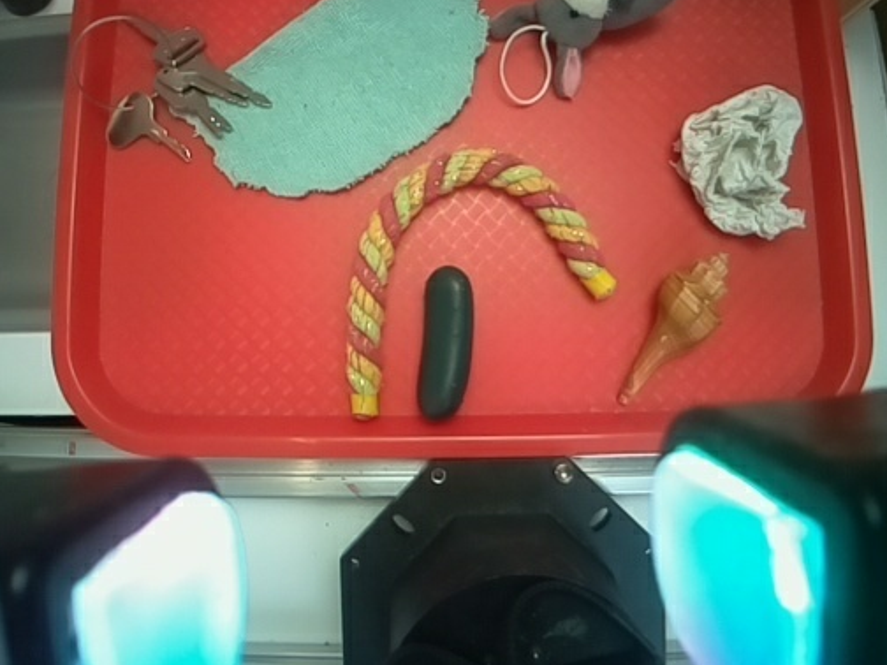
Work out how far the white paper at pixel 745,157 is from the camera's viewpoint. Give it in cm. 29.5
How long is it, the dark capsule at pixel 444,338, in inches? 2.9
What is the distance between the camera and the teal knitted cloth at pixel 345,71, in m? 0.311
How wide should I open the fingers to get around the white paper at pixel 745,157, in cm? 5.6
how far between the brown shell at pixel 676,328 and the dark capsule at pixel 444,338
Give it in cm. 11.4
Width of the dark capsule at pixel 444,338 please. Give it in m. 0.023
